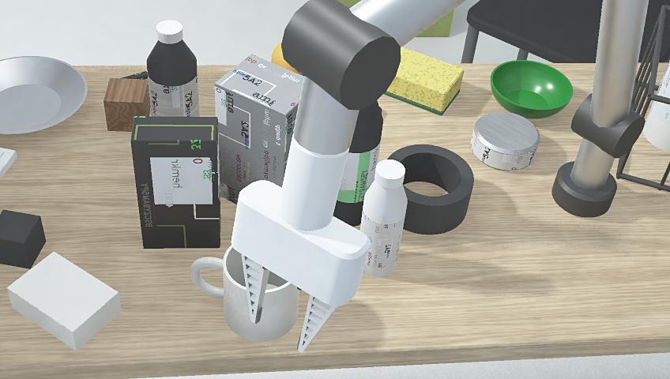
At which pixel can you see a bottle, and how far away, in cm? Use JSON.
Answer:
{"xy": [384, 218], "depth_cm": 90.5}

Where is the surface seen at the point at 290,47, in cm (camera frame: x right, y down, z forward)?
(-3.0, -9.5, 58.6)

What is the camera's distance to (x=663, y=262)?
3.331ft

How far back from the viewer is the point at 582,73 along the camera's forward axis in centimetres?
128.4

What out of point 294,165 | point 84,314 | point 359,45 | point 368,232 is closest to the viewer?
point 359,45

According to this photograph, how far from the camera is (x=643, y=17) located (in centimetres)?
84.5

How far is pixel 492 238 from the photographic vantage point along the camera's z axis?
3.362ft

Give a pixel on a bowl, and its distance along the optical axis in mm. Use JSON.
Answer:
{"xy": [530, 88], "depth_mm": 1236}

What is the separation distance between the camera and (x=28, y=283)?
34.89 inches

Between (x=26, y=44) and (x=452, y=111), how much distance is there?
1.806 metres

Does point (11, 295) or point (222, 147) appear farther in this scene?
point (222, 147)

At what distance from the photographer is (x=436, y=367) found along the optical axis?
1863 mm

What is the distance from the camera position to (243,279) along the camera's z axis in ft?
3.052

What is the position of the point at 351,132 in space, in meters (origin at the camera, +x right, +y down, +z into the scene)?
(0.011, -0.041, 0.617)

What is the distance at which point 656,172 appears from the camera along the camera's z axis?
1.131m

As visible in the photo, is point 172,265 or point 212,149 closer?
point 212,149

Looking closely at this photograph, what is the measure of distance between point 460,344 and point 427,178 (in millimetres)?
247

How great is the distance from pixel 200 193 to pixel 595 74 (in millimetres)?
439

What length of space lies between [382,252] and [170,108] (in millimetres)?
325
